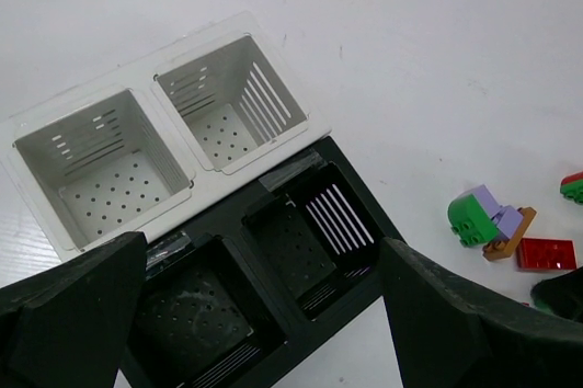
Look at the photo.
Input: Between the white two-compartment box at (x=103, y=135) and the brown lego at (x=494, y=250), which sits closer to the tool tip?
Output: The white two-compartment box
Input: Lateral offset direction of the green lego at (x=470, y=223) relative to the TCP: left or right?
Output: Right
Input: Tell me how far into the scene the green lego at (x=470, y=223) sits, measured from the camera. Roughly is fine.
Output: 0.43m
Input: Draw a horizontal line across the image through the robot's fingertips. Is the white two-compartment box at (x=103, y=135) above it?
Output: Yes
